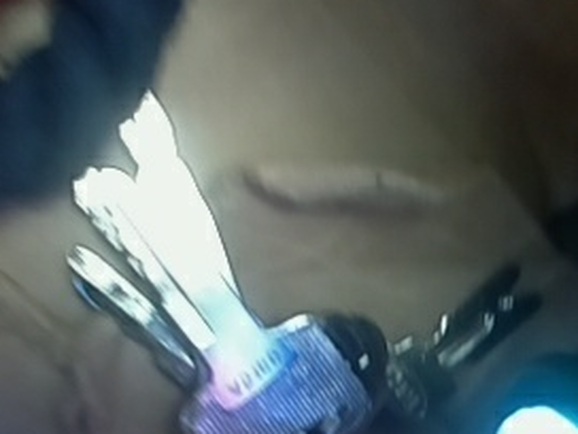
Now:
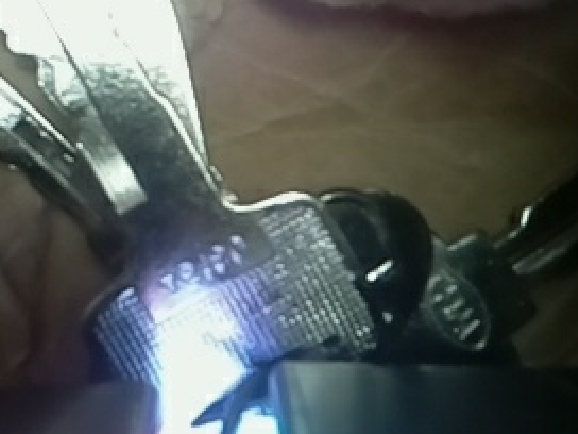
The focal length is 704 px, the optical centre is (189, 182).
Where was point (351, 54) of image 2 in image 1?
[318, 228]
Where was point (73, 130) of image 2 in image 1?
[147, 284]
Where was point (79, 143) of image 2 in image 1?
[153, 292]
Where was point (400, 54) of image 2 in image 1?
[349, 226]
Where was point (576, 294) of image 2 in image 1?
[477, 383]
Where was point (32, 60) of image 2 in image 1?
[117, 241]
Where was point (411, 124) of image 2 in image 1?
[358, 271]
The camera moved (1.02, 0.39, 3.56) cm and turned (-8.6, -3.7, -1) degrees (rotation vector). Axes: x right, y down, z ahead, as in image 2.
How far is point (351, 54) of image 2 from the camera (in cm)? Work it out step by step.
Match in image 1: (318, 228)
Lens distortion: small
Corrected for the turn = (318, 228) rotated by (8.6, 3.7, 1) degrees = (366, 125)
Disparity in y = 125 - 54 = 71 px
Pixels from centre = 125 - 182 = -57 px
Depth = (focal length * move down - pixels from centre * move ahead) / disparity = (704 * 0.39 - (-57) * 3.56) / 71 = (274.56 - (-202.92)) / 71 = 477.48 / 71 = 6.7 cm
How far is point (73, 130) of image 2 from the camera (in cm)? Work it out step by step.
Match in image 1: (147, 284)
Lens distortion: small
Corrected for the turn = (147, 284) rotated by (8.6, 3.7, 1) degrees = (192, 177)
Disparity in x = 192 - 73 = 119 px
Pixels from centre = 192 - 189 = 3 px
Depth = (focal length * move right - pixels from centre * move ahead) / disparity = (704 * 1.02 - 3 * 3.56) / 119 = (718.08 - 10.68) / 119 = 707.4 / 119 = 5.9 cm
